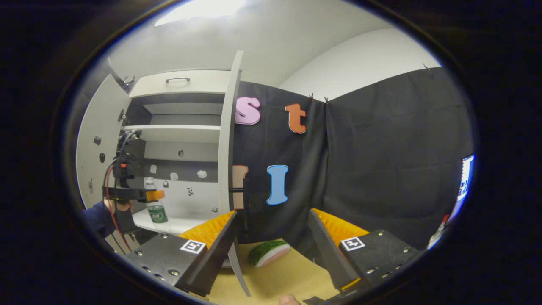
Let me know the depth of pixel <359, 133>. Answer in a sentence.
Answer:
The distance between the camera and pixel <359, 133> comes out to 82.6 centimetres.
Let me know the depth of the watermelon slice toy at <267, 252>. Answer in a sentence.
Answer:
The distance between the camera and the watermelon slice toy at <267, 252> comes out to 55.9 centimetres.
Let me know the depth of pixel <250, 86>. Answer in a sentence.
Answer:
The distance between the camera and pixel <250, 86> comes out to 96.4 centimetres.
Let me know the depth of the handle at <178, 79>. Answer in a sentence.
Answer:
The distance between the camera and the handle at <178, 79> comes out to 40.0 centimetres.
Let me know the depth of pixel <335, 68>. Answer in a sentence.
Answer:
The distance between the camera and pixel <335, 68> comes out to 118.1 centimetres.
Let me know the depth of pixel <292, 71>. Answer in a sentence.
Answer:
The distance between the camera and pixel <292, 71> comes out to 199.7 centimetres.
Work out how far pixel <263, 175> is from the camera's viewpoint. Tell me briefly.
Answer:
The distance from the camera to pixel <263, 175> is 88.0 centimetres.
